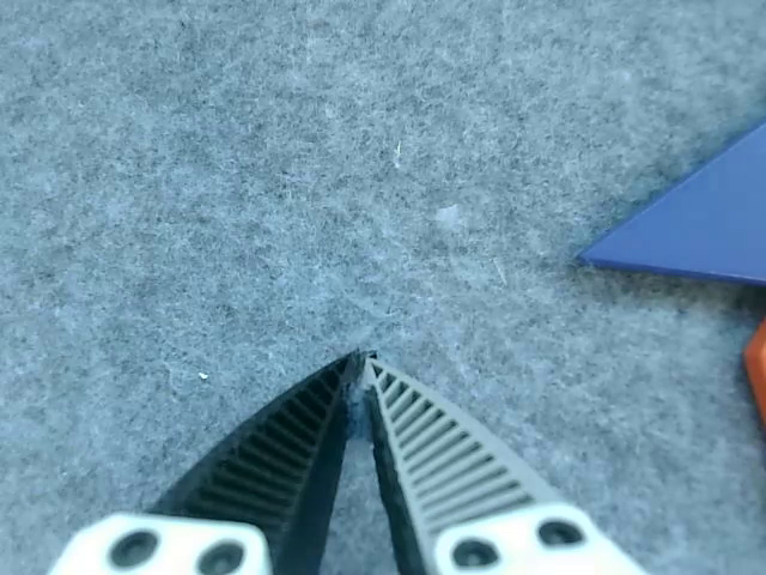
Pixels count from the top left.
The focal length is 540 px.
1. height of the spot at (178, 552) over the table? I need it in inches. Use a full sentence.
Measured up from the table, the spot at (178, 552) is at 2.7 inches.
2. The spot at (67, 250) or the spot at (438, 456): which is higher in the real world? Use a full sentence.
Of the spot at (67, 250) and the spot at (438, 456), the spot at (438, 456) is higher.
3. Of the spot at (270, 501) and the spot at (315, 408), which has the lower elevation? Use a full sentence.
The one that's lower is the spot at (315, 408).
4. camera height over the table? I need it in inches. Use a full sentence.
The lens's height over the table is 5.5 inches.
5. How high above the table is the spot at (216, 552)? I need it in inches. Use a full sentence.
The spot at (216, 552) is 2.6 inches above the table.
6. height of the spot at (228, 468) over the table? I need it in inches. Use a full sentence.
Measured up from the table, the spot at (228, 468) is at 2.0 inches.
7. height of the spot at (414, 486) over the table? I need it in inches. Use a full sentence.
Relative to the table, the height of the spot at (414, 486) is 1.8 inches.
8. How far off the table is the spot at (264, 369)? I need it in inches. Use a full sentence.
The spot at (264, 369) is 0.0 inches above the table.
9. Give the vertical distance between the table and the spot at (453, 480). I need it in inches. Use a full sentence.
Relative to the table, the height of the spot at (453, 480) is 1.8 inches.
